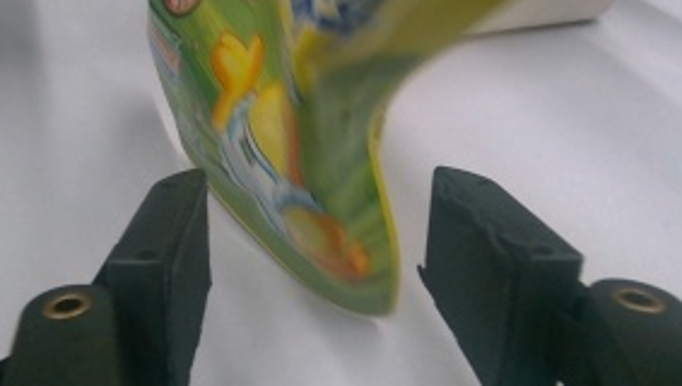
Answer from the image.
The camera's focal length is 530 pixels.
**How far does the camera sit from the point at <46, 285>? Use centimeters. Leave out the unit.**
15.9

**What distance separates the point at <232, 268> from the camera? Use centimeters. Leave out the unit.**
17.7

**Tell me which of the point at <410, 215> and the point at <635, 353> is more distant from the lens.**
point at <410, 215>

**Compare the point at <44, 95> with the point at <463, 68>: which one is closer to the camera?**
point at <44, 95>

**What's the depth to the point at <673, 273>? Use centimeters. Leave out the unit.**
21.6

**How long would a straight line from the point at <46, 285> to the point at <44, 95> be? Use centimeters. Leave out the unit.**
10.2

